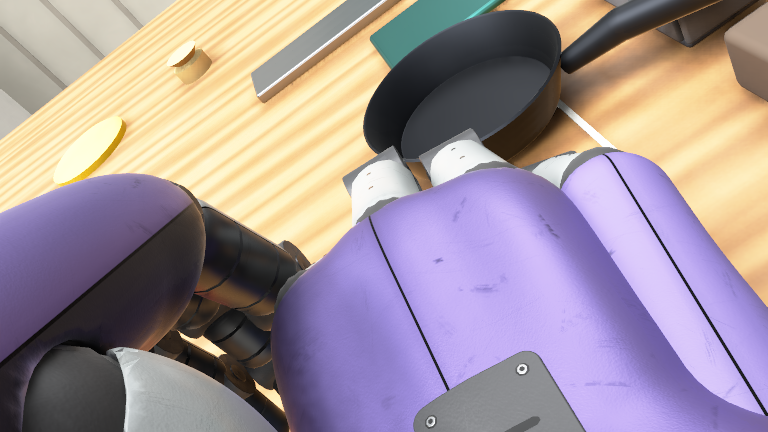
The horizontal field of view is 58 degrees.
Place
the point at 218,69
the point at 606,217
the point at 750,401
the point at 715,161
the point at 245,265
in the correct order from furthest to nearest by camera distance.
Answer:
the point at 218,69, the point at 715,161, the point at 245,265, the point at 606,217, the point at 750,401

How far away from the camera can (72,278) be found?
0.135 m

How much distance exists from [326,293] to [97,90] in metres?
0.949

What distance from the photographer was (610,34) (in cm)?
38.8

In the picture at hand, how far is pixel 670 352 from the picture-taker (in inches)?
6.10

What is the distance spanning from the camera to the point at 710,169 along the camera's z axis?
33.9 cm

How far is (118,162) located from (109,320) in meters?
0.704

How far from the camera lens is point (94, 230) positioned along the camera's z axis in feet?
0.502

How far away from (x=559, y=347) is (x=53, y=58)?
3.297 meters

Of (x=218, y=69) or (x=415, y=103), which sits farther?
(x=218, y=69)

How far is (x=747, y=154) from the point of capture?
0.333 m

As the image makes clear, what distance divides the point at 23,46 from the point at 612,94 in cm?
311.6

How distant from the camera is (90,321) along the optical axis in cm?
13.4

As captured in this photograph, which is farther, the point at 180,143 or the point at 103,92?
the point at 103,92

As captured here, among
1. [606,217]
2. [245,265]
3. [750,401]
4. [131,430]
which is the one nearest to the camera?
[131,430]

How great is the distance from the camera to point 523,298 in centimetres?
17.2

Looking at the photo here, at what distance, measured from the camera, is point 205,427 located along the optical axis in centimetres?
12.5

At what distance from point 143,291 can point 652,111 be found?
1.035 ft

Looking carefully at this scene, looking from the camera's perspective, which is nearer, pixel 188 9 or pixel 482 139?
pixel 482 139

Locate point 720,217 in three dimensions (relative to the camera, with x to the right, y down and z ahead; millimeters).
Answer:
(155, 1, 319)

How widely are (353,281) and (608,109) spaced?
0.258 m

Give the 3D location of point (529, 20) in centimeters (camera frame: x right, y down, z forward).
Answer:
(9.6, -12.9, 45.6)

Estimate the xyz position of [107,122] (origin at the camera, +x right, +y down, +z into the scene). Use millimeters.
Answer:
(-348, -118, 871)
